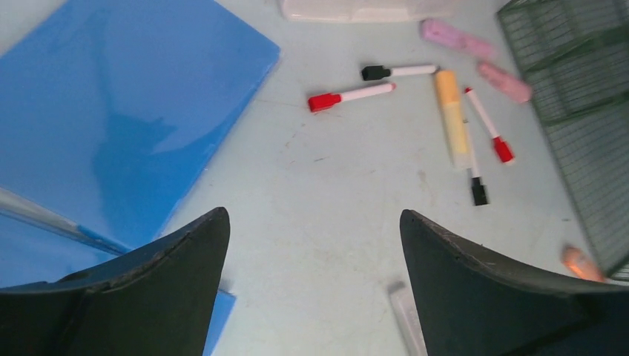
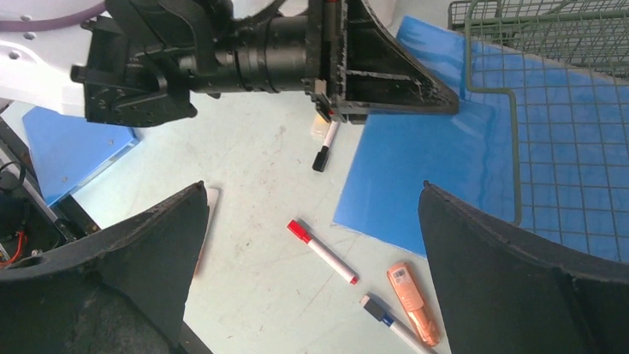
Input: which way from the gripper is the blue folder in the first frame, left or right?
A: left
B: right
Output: A
